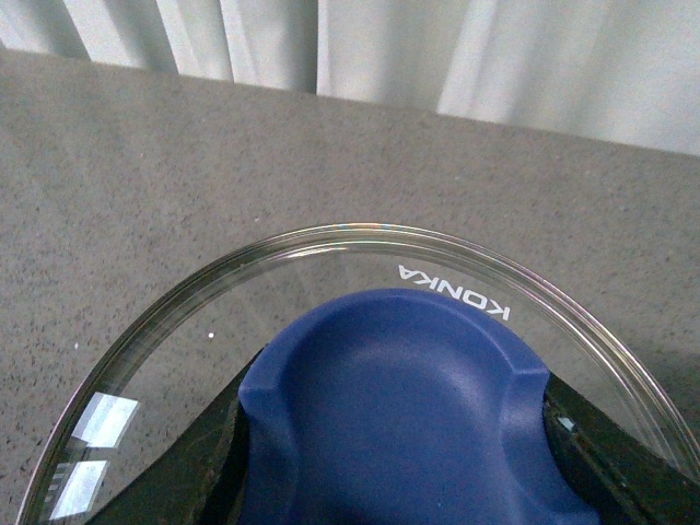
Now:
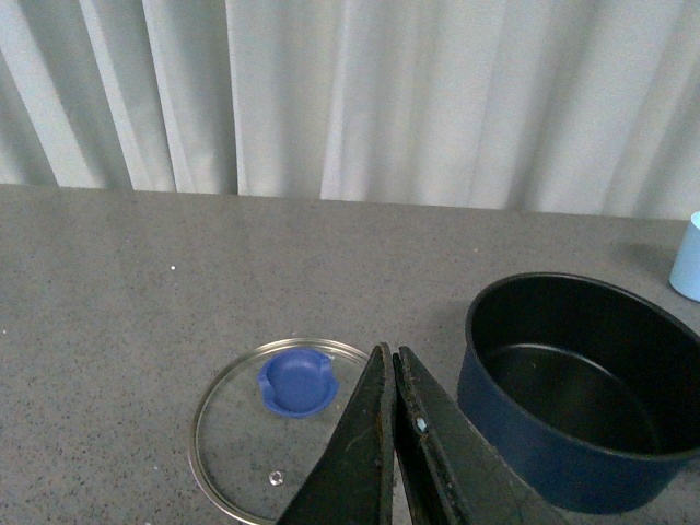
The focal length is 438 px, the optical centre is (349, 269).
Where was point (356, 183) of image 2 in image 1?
[498, 95]
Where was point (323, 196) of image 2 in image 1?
[442, 109]
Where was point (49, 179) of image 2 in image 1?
[80, 52]
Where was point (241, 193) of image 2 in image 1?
[320, 92]
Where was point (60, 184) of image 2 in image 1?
[93, 58]
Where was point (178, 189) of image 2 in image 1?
[236, 79]
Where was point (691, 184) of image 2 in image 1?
out of view
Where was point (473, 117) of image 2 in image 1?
out of view
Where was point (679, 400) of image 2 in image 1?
out of view
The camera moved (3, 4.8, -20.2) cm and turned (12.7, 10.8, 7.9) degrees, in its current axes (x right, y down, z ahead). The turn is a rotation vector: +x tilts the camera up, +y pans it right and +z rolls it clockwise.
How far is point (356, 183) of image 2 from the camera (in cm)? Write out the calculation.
Match in image 1: (498, 95)
Lens distortion: small
Corrected for the turn = (498, 95) rotated by (-12.7, -10.8, -7.9) degrees = (388, 193)
Parallax in x = 388 - 356 = 32 px
Pixels from centre = 388 - 349 = 39 px
Depth = (focal length * move right - pixels from centre * move ahead) / parallax = (438 * 3 - 39 * (-20.2)) / 32 = (1314 - (-787.8)) / 32 = 2101.8 / 32 = 65.7 cm
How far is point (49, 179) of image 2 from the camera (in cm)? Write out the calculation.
Match in image 1: (80, 52)
Lens distortion: small
Corrected for the turn = (80, 52) rotated by (-12.7, -10.8, -7.9) degrees = (-46, 186)
Parallax in x = -46 - 49 = -95 px
Pixels from centre = -46 - 349 = -395 px
Depth = (focal length * move right - pixels from centre * move ahead) / parallax = (438 * 3 - (-395) * (-20.2)) / (-95) = (1314 - 7979) / (-95) = -6665 / (-95) = 70.2 cm
